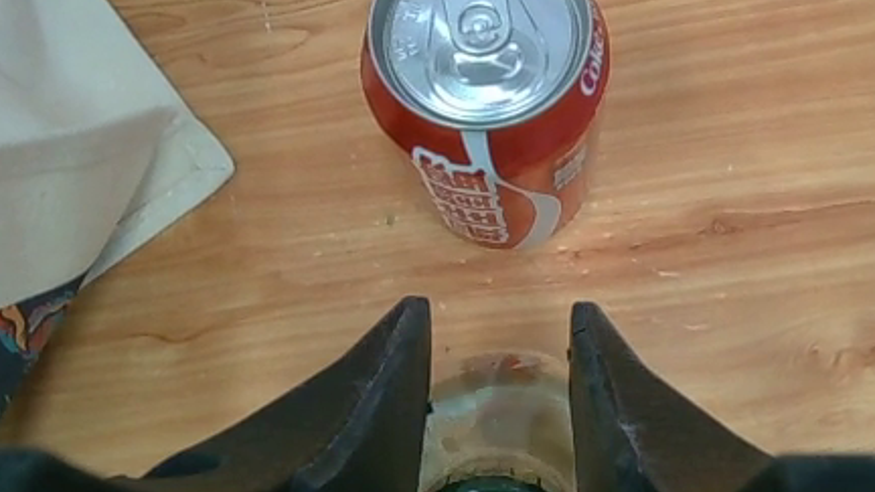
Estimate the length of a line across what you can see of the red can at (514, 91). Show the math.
Actual size ~ 5.9 cm
Edges: (363, 58), (598, 110)
Size in pixels = sqrt((598 - 363)**2 + (110 - 58)**2) = 241 px
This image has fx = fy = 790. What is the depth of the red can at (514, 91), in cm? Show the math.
Depth = focal length * actual size / size in pixels = 790 * 5.9 / 241 = 19.3 cm
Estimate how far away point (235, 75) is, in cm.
31.1
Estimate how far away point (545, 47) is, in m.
0.189
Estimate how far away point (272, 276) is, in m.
0.292
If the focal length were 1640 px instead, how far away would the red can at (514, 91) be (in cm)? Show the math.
Depth = focal length * actual size / size in pixels = 1640 * 5.9 / 241 = 40.1 cm
